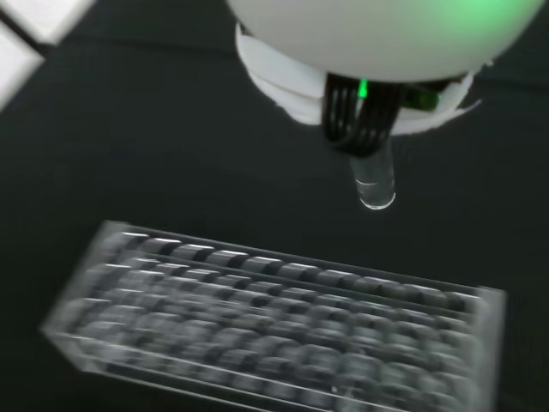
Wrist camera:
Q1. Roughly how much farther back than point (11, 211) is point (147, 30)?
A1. ~14.5 cm.

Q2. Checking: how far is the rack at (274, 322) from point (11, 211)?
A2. ~25.5 cm.

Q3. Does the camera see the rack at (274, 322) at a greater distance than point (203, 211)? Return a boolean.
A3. False

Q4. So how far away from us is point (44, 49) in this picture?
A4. ~59.4 cm.

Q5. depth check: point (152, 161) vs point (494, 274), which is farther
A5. Point (152, 161).

